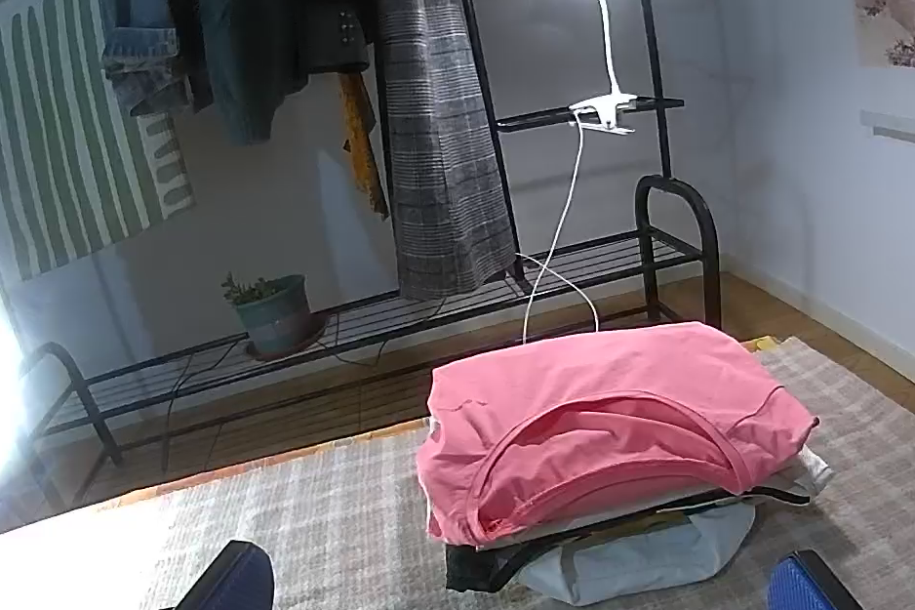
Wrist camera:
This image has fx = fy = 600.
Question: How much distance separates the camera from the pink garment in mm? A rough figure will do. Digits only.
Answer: 424

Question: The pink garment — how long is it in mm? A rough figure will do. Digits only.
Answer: 258

